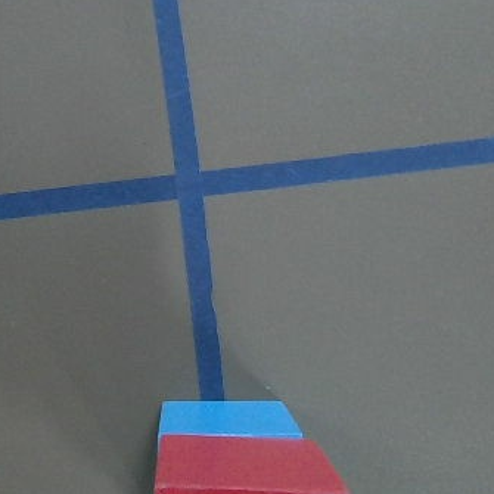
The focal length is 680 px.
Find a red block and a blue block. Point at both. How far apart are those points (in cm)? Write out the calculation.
Red block: pixel (204, 472), depth ≈ 19.7 cm
Blue block: pixel (254, 418), depth ≈ 24.7 cm
Difference across the image ≈ 1.9 cm
Depth difference = 24.7 − 19.7 = 5.0 cm
Total distance = √(difference across the image² + depth difference²) = √(1.9² + 5.0²) = 5.3 cm
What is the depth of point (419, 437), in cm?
27.2
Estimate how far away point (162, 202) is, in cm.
26.9
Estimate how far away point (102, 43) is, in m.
0.268
